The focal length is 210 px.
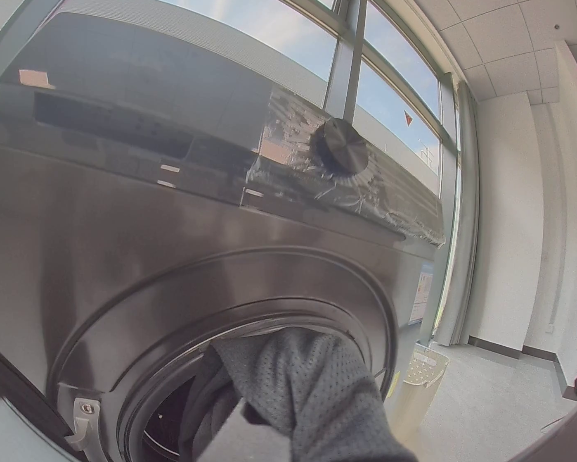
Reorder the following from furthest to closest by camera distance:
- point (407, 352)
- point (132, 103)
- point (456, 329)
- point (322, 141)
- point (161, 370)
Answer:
1. point (456, 329)
2. point (407, 352)
3. point (322, 141)
4. point (161, 370)
5. point (132, 103)

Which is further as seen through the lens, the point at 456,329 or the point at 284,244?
the point at 456,329

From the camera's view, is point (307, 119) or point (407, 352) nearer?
point (307, 119)

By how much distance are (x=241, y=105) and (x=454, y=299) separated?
227.1 cm

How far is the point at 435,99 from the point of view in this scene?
66.83 inches

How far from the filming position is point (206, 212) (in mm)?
149

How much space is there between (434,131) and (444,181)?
0.50 meters

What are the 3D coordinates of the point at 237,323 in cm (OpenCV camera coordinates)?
(-4.4, 8.0, 17.4)

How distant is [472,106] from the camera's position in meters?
1.74

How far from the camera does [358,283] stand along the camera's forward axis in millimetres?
244

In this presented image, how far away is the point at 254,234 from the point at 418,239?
0.885 feet

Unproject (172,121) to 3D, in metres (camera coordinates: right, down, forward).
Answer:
(-0.077, -0.073, 0.123)

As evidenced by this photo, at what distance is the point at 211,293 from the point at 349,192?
158 millimetres

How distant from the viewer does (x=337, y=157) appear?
18.6 centimetres

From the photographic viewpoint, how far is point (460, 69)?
1.58m

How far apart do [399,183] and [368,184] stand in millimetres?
80

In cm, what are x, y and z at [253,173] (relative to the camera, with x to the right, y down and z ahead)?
(-2.7, -4.4, 16.1)

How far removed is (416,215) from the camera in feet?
0.95

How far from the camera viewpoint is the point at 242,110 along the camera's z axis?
0.15m

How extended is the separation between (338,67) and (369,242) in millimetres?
1230

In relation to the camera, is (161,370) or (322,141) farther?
(322,141)

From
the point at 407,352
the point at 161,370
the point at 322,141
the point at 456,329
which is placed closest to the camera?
the point at 161,370

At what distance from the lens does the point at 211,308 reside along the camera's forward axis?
16.2 centimetres
